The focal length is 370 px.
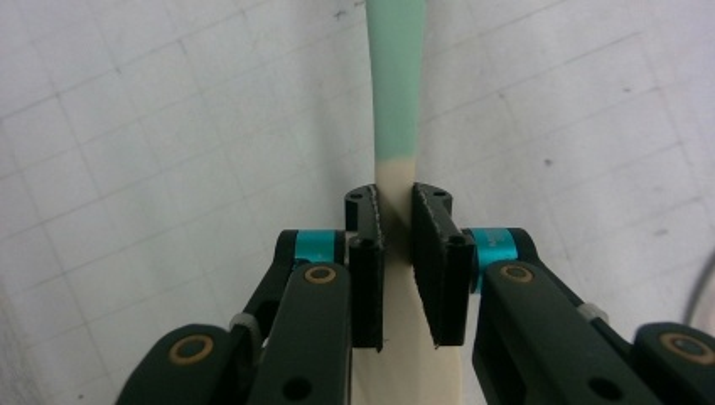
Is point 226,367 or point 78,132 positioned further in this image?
point 78,132

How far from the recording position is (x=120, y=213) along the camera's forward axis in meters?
0.127

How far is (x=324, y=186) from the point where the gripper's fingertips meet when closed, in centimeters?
2.6

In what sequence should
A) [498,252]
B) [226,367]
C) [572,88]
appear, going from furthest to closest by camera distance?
[572,88], [498,252], [226,367]

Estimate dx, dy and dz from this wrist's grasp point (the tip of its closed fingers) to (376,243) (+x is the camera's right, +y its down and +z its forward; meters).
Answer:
(-0.005, 0.002, -0.041)

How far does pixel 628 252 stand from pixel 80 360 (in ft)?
0.636

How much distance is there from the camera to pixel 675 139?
0.121 meters

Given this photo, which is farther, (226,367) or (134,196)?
(134,196)

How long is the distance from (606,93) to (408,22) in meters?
0.076

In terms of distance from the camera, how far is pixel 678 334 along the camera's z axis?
0.052 m

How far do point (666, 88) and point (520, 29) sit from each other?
52 millimetres

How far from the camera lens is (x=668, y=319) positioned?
0.123 m

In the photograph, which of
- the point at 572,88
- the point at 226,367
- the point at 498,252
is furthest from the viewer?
the point at 572,88

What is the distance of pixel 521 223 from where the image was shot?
0.123 metres

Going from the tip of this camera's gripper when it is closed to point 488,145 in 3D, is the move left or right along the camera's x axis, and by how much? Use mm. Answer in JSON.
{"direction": "right", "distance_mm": 35}

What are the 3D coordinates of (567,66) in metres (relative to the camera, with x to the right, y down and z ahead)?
(0.070, -0.045, 0.121)

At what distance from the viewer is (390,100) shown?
0.097 m

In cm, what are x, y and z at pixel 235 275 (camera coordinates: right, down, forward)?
(-4.2, 2.6, 12.7)

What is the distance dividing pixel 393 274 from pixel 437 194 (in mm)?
26

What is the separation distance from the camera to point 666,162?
0.121 metres

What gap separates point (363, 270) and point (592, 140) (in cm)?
9.9

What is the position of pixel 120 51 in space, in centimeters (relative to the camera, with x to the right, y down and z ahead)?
(-8.2, -5.2, 12.6)

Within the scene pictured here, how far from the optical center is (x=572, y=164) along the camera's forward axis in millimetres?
122

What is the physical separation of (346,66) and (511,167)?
6.5cm

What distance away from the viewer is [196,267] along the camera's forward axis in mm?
127

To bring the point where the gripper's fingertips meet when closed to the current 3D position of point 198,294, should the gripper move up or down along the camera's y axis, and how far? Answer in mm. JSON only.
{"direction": "down", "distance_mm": 26}

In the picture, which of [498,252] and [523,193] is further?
[523,193]
